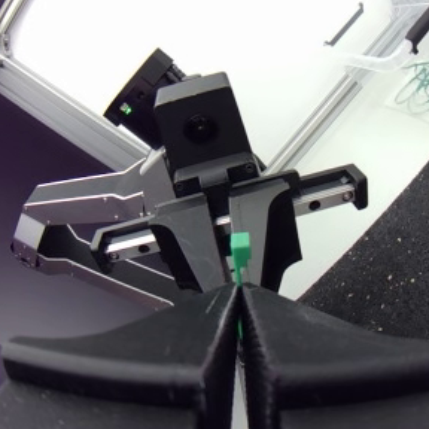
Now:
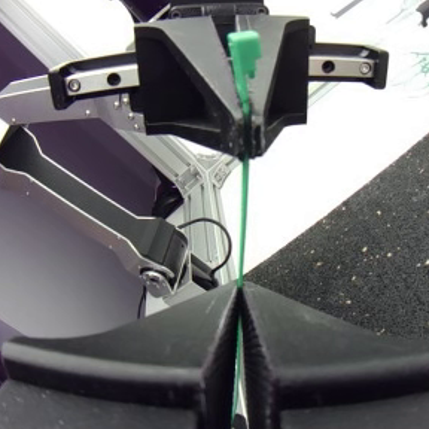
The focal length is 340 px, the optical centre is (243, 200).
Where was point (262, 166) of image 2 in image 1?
hidden
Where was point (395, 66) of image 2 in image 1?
[397, 81]
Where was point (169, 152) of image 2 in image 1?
hidden
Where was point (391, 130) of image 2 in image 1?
[401, 151]
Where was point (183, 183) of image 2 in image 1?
hidden
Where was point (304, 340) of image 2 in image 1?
on the gripper
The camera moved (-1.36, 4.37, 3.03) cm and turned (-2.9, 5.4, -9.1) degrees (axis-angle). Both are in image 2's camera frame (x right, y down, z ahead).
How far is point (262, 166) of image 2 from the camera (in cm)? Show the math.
Same point in image 1: hidden, so can't triangulate
Depth by eye ~ 71.3 cm
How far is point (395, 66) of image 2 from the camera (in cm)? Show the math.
Same point in image 1: (397, 81)
Lens distortion: too large to triangulate
Depth by eye ~ 59.3 cm
